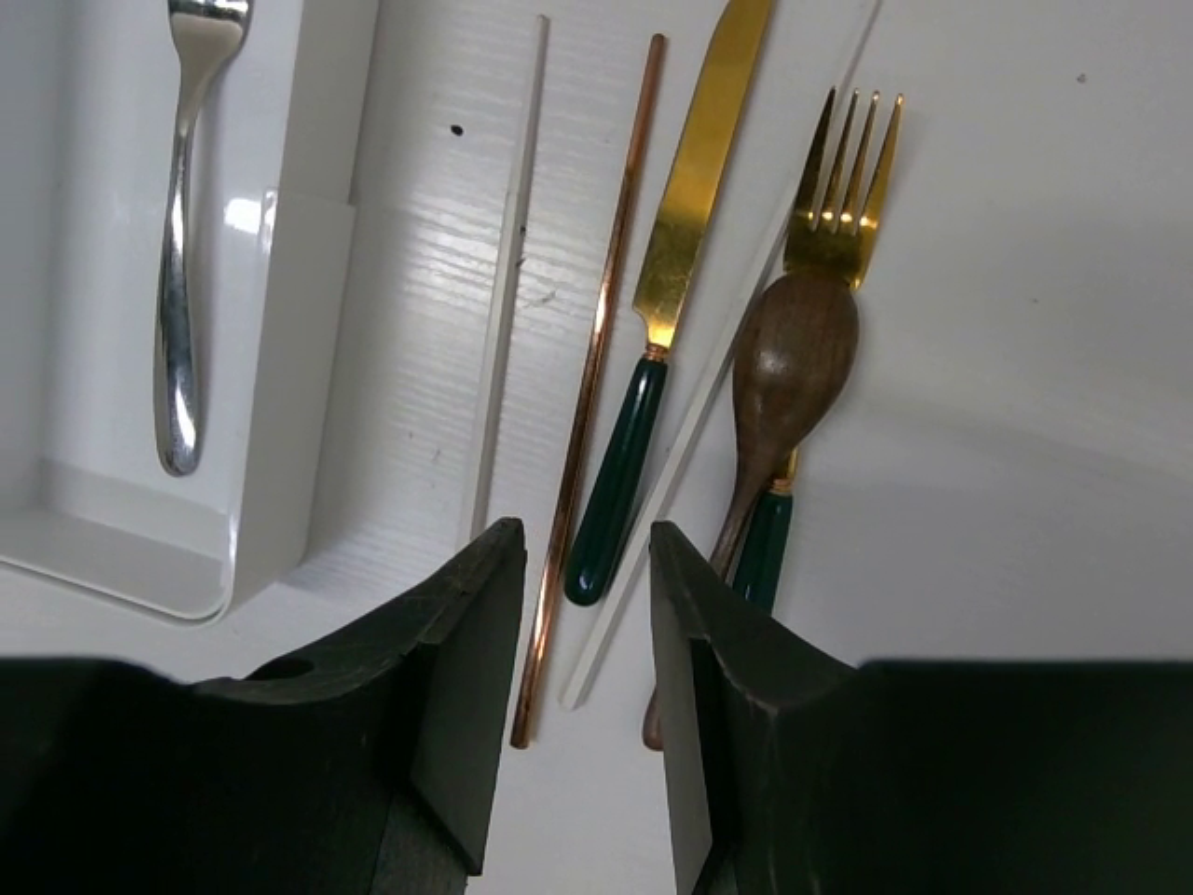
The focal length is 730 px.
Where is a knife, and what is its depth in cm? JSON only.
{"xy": [705, 140], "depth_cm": 20.6}
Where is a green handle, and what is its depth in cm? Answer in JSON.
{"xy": [603, 532], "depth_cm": 22.8}
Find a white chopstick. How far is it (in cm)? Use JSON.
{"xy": [478, 474], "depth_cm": 23.6}
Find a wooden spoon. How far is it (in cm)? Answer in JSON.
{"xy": [796, 344], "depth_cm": 20.1}
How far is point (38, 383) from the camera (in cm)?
25.1
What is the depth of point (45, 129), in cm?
23.1
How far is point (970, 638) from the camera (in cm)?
22.4
